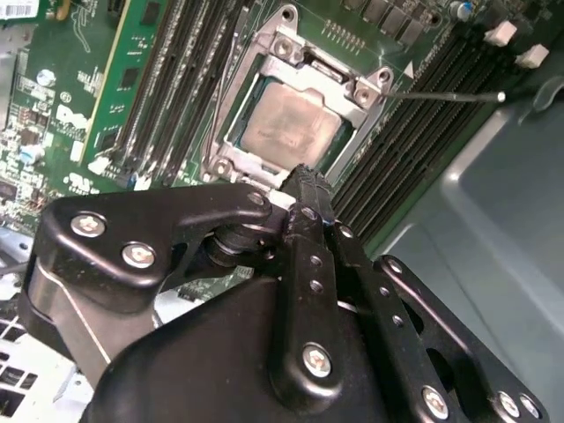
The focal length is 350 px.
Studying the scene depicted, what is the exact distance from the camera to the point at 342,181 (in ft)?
0.671

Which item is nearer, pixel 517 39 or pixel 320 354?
pixel 320 354

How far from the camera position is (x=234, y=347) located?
0.065 m

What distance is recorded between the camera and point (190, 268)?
10.0cm

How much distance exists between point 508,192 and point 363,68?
9.1 centimetres

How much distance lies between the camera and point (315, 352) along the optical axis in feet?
0.208

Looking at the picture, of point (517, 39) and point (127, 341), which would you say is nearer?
point (127, 341)

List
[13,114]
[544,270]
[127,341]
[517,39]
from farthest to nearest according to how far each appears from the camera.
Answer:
[13,114], [517,39], [544,270], [127,341]

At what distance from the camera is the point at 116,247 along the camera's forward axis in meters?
0.068

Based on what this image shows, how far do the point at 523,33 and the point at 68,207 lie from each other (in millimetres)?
188

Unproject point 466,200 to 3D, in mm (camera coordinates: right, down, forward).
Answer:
(98, -5, 183)

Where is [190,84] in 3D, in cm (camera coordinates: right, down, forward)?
(-4.5, -6.3, 17.5)

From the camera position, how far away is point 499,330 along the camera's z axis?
0.136 metres

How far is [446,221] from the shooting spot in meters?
0.187

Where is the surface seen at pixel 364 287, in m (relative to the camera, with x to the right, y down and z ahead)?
(0.022, 0.021, 0.093)

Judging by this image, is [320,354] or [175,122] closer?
[320,354]

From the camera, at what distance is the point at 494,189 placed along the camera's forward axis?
0.171 meters

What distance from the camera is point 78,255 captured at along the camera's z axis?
0.063 meters

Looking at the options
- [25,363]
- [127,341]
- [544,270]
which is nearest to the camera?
[127,341]

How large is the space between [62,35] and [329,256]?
0.165m

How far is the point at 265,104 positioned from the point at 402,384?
14.2 cm

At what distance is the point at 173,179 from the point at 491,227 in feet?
0.544

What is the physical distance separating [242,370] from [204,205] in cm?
4.8
